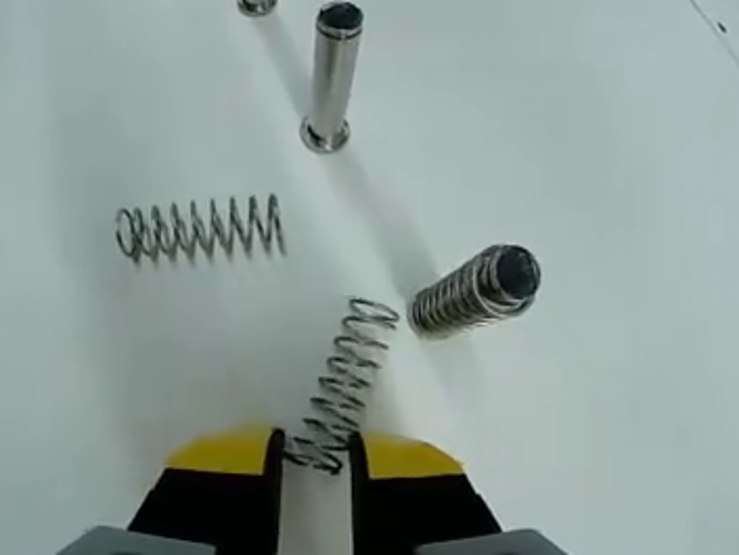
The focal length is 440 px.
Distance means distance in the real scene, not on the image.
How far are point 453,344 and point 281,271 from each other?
0.06 meters

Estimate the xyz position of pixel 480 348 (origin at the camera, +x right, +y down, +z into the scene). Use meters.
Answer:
(0.037, 0.023, 0.142)

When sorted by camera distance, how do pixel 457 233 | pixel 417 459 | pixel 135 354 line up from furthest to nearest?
pixel 457 233 → pixel 135 354 → pixel 417 459

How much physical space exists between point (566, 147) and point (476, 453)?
12.4 centimetres

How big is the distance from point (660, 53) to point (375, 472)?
0.901ft

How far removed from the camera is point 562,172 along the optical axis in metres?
0.16

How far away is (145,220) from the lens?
13.2 cm

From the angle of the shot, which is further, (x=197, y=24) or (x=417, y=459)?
(x=197, y=24)

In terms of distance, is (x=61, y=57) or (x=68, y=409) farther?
(x=61, y=57)

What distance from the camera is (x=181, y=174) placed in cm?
13.8

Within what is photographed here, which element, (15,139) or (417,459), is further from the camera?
(15,139)

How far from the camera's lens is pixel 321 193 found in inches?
5.69

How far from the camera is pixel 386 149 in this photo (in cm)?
15.2

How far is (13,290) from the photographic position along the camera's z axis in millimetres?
118

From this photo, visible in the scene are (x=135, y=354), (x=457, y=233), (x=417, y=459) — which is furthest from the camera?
(x=457, y=233)

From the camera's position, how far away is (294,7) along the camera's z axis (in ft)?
0.53

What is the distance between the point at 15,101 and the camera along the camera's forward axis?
132mm

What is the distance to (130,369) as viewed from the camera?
121mm

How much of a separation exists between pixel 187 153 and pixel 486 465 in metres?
0.15

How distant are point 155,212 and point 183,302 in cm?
3.2

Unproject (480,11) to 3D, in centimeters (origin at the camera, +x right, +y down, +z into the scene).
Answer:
(5.7, -12.4, 18.0)

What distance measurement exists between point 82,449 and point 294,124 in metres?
0.13

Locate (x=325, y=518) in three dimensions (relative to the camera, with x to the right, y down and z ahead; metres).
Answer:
(-0.011, 0.074, 0.122)
